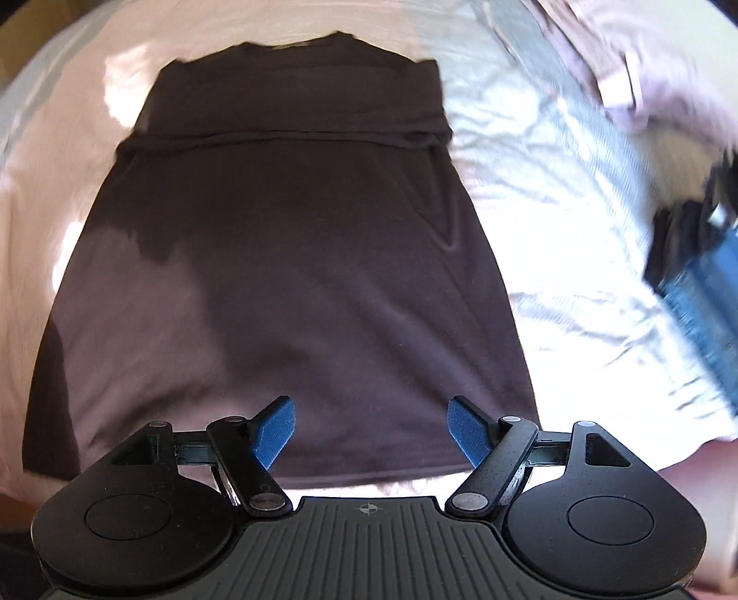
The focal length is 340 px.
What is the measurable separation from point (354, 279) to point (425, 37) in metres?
0.57

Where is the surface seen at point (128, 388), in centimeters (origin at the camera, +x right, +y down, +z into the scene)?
(-22.8, 6.3, 25.4)

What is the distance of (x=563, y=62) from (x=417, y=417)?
85.1cm

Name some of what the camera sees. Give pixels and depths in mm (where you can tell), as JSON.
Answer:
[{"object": "hem", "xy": [369, 477], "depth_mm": 268}, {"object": "doubled band", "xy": [295, 115]}]

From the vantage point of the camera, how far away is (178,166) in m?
0.34

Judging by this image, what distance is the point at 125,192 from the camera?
0.32 meters

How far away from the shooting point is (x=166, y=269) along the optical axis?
29.9 cm

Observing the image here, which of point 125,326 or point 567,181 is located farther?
point 567,181

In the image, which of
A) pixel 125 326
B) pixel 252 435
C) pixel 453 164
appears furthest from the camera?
pixel 453 164

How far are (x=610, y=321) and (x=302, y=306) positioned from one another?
0.36m

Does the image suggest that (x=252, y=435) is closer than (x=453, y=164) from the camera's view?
Yes

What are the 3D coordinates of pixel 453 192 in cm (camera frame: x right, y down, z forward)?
(9.4, -15.3, 38.0)

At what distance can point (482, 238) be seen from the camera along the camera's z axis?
359 mm

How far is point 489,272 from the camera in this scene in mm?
345

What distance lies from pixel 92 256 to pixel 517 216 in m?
0.51

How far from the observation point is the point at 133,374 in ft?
0.85

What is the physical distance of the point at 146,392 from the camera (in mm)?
257

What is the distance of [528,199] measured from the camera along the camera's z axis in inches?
15.69
